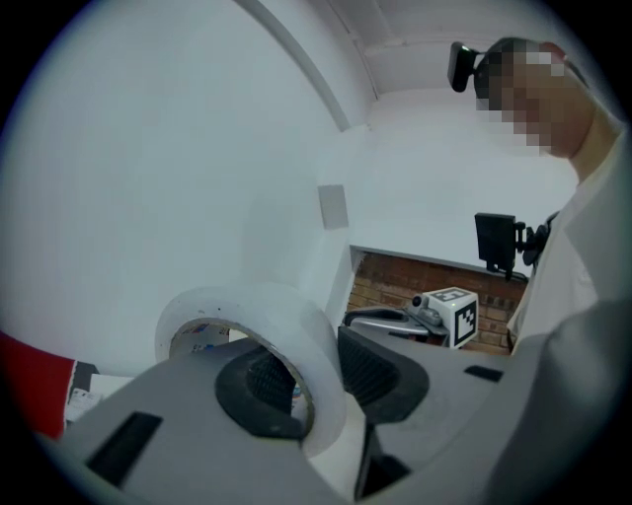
Nearer to camera: the spot at pixel (366, 349), or the spot at pixel (432, 271)?

spot at pixel (366, 349)

What depth does the camera see the spot at pixel (339, 245) at, in centimetres? Just the number.

81.2

Q: distance between the spot at pixel (432, 271) and the spot at pixel (396, 294), in centimetres? Just the number.

23.5

Estimate the distance that separates the spot at pixel (339, 245) and the spot at pixel (366, 349). Report lengths in centimetres. Just the number.

75.6

Tell me the distance between the camera and the spot at pixel (324, 302). Report lengths in centimetres. Just the number.

75.1

ok so the spot at pixel (396, 294) and the spot at pixel (203, 155), which one is further away from the camera in this shot

spot at pixel (396, 294)

What's the camera depth reading for the spot at pixel (405, 229), in centimetres? Just the number.

70.4

